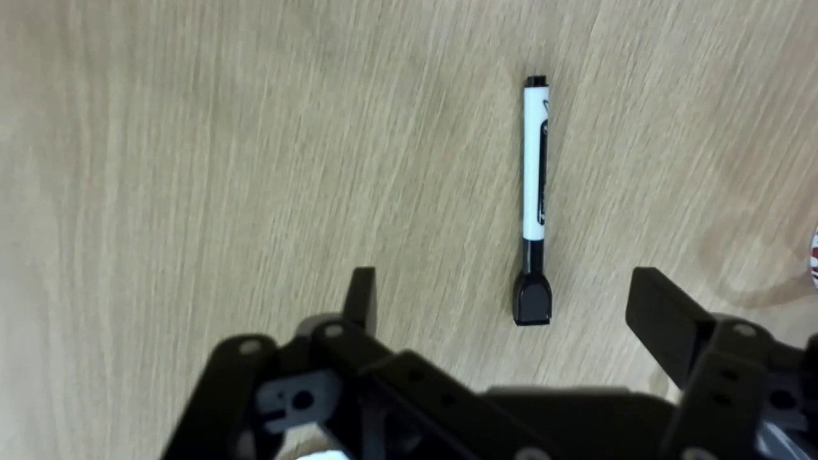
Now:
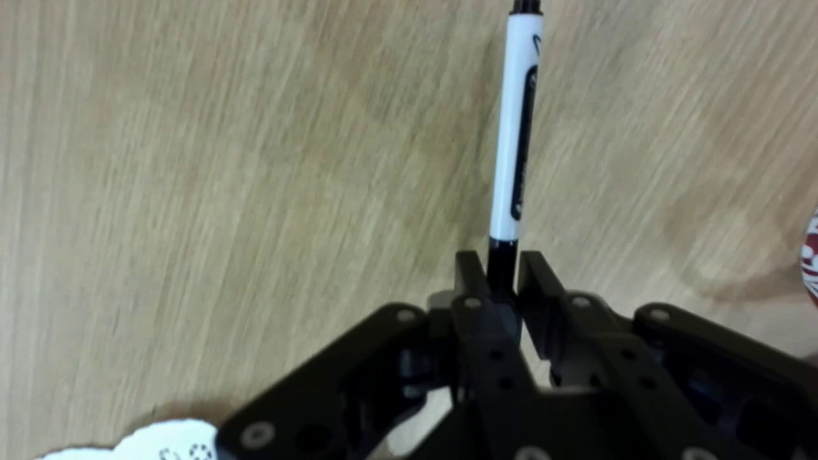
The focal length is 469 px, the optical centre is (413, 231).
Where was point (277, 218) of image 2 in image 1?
[391, 281]
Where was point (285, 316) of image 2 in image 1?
hidden
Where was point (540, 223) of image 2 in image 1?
[599, 262]
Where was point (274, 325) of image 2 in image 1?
hidden
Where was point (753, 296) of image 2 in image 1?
[776, 301]
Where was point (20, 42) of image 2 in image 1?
[197, 172]
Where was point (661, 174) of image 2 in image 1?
[689, 214]
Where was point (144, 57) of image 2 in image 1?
[289, 172]
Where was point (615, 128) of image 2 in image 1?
[650, 184]
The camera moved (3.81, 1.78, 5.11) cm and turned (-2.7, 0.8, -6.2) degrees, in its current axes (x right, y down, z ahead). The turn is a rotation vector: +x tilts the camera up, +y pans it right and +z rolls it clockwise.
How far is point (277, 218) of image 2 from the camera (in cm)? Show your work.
Match in image 1: (391, 281)
Lens distortion: small
With the camera's turn undone = (391, 281) rotated by (2.7, -0.8, 6.2) degrees = (380, 256)
Parallax in x = 380 - 277 = 103 px
Pixels from centre = 380 - 413 = -33 px
Depth = (focal length * move right - pixels from centre * move ahead) / parallax = (469 * 3.81 - (-33) * 5.11) / 103 = (1786.89 - (-168.63)) / 103 = 1955.52 / 103 = 19.0 cm
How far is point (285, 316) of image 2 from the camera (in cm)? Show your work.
Match in image 1: hidden, so can't triangulate
Depth by eye ≈ 20.1 cm
